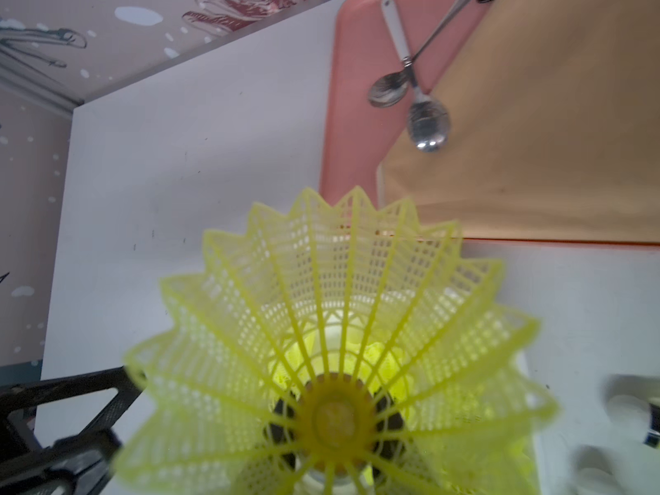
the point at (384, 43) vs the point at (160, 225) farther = the point at (160, 225)
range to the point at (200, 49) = 16.4 inches
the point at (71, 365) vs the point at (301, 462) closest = the point at (301, 462)
